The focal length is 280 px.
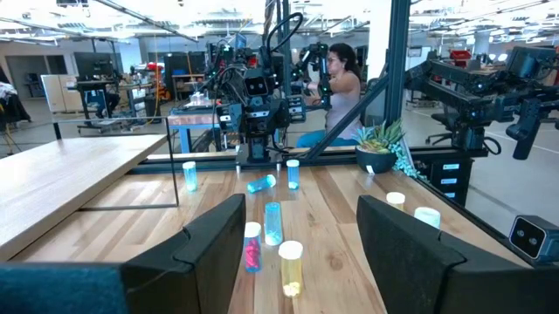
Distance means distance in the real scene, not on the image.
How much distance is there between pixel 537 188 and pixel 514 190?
224 mm

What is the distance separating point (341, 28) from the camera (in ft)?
13.278

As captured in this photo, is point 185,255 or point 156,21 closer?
point 185,255

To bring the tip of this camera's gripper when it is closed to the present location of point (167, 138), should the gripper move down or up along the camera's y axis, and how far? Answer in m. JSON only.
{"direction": "up", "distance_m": 0.058}

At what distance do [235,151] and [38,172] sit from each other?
0.564 m

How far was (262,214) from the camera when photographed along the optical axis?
522mm

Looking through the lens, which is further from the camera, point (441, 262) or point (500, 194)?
point (500, 194)

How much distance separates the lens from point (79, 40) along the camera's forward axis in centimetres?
407.7

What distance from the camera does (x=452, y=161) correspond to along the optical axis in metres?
0.772

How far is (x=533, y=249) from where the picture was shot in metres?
0.358

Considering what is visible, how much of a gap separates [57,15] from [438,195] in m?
5.227

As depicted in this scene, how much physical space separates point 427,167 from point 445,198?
0.815ft

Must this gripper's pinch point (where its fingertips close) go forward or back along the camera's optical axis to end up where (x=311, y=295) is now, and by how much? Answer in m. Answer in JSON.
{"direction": "forward", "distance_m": 0.217}

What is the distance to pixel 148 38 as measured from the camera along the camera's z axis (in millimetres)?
4195

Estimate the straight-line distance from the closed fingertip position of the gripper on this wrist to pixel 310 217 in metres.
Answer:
0.404

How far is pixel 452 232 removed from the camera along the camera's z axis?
1.448 ft

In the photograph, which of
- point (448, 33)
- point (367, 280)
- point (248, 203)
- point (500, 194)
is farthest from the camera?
point (448, 33)

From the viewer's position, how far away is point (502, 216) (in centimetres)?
207.1

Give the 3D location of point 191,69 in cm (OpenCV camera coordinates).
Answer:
(-136.4, -137.3, 429.2)

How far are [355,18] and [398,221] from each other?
451.6cm

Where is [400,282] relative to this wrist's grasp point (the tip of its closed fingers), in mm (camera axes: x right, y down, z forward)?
(23, 15, -32)

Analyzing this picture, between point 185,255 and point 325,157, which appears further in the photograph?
point 325,157

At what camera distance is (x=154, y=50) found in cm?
425.3

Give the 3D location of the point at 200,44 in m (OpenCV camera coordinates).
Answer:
(-1.241, -1.759, 4.322)

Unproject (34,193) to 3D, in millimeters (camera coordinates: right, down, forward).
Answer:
(-244, 33, 277)

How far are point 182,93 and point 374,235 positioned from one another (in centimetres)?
472.5

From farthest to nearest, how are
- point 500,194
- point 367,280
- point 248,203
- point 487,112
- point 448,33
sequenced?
1. point 448,33
2. point 500,194
3. point 487,112
4. point 248,203
5. point 367,280
